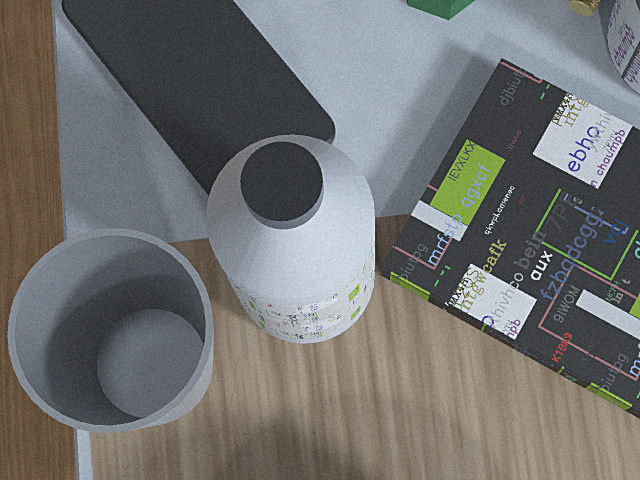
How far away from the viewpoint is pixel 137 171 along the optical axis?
0.674 meters

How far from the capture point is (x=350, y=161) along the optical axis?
544 millimetres

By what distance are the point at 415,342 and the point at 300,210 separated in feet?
0.589

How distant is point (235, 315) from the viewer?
0.656 meters

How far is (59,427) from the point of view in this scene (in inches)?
59.71

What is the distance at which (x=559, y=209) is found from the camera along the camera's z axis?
0.643 m

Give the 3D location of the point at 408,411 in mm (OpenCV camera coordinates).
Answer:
(42, 81, 643)

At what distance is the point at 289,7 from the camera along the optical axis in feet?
2.265

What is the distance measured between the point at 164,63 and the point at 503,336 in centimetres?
21.5

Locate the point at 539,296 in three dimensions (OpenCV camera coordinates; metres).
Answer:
(0.102, 0.026, 0.634)

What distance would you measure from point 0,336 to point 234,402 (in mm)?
952

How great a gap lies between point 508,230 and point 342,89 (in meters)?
0.112

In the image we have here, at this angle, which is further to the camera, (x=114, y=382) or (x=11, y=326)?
(x=114, y=382)

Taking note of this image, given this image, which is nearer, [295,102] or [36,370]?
[36,370]

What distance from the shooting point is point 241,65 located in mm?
676

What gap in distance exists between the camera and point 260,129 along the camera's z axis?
668 mm
